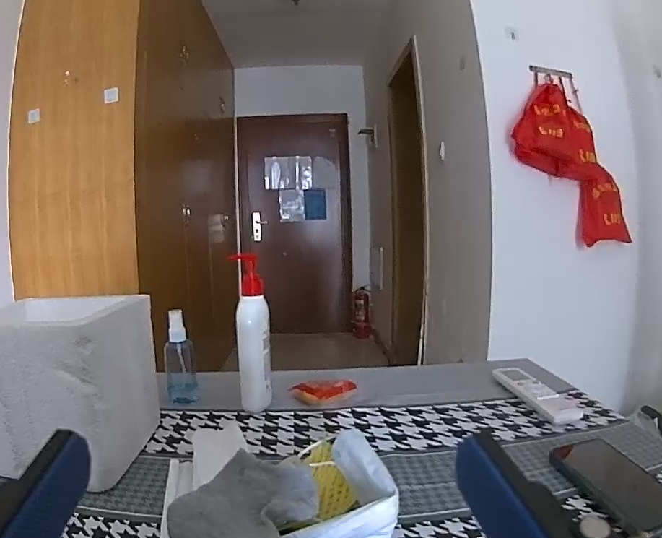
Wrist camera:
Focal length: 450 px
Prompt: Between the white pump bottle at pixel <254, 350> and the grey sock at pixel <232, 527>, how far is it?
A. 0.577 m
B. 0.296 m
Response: B. 0.296 m

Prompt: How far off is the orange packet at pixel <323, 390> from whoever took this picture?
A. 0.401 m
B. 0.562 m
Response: B. 0.562 m

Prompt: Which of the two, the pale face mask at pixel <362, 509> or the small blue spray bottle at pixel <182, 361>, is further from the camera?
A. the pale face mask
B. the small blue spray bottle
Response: B. the small blue spray bottle

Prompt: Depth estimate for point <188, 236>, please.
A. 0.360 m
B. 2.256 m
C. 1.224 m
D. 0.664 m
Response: B. 2.256 m

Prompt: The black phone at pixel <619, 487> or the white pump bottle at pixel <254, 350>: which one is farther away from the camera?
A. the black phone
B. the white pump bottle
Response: B. the white pump bottle

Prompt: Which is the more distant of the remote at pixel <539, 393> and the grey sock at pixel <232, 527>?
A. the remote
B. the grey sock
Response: A. the remote

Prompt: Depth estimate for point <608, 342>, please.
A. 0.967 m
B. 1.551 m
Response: B. 1.551 m

